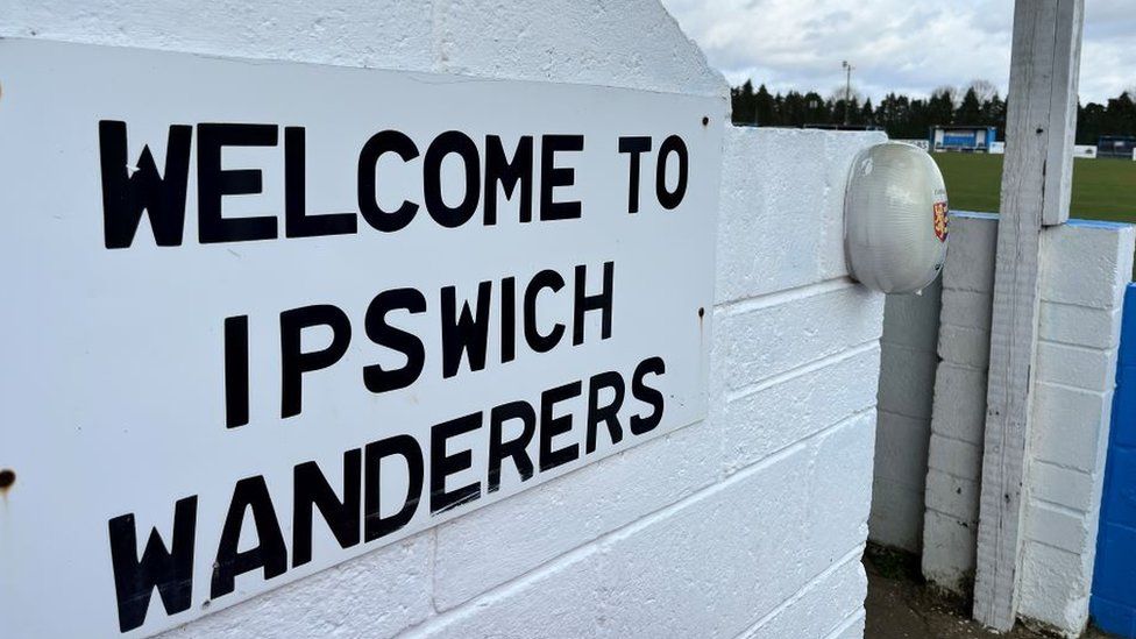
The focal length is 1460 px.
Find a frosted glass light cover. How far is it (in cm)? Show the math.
Pixel: (895, 219)
Edges: (893, 142), (896, 292)
Size in the image = √((896 - 893)² + (292 - 142)²) = 150 px
True size ≈ 24.0 cm
Depth = focal length · true size / size in the image = 1460 · 24.0 / 150 = 233.6 cm
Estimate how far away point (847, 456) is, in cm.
248.9
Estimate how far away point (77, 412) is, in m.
1.378
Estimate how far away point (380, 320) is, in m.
1.572
